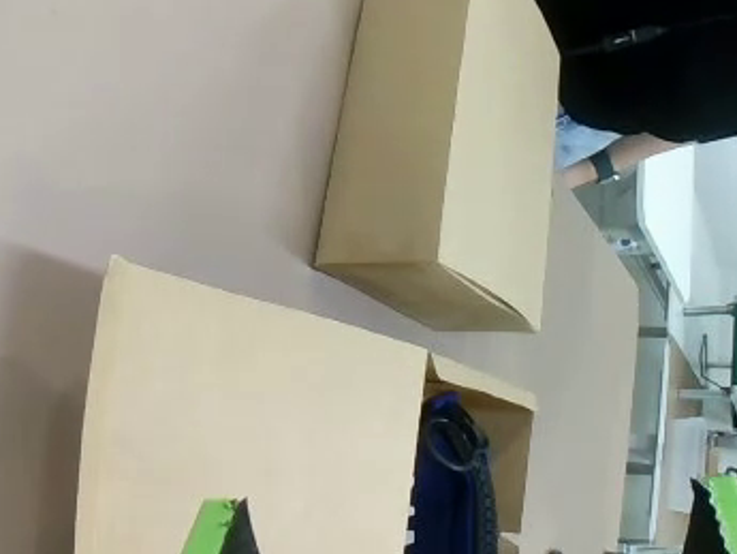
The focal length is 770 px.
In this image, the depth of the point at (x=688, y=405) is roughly 83.8 inches.
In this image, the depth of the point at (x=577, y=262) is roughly 36.3 inches.
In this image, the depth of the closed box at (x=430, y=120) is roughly 17.6 inches.
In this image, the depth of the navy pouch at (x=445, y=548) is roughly 18.7 inches.
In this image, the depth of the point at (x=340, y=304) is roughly 19.5 inches.
